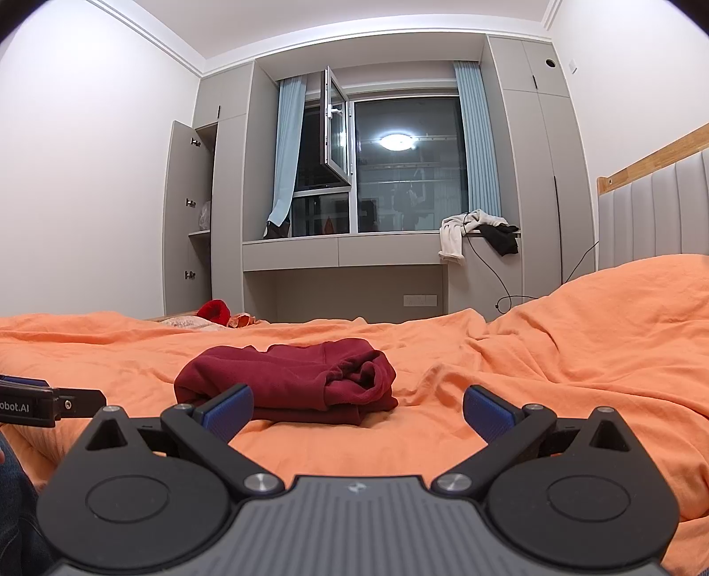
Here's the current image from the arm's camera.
pixel (x=348, y=40) depth value:
194 centimeters
pixel (x=517, y=226) or pixel (x=190, y=217) nearer camera:
pixel (x=517, y=226)
z offset pixel (x=375, y=178) from pixel (x=182, y=170):
66 centimeters
measured depth of pixel (x=103, y=388):
32 centimeters
camera-to-pixel (x=419, y=193) distance:
279 centimeters
Distance (pixel (x=348, y=40), pixel (x=182, y=170)):
168 centimeters
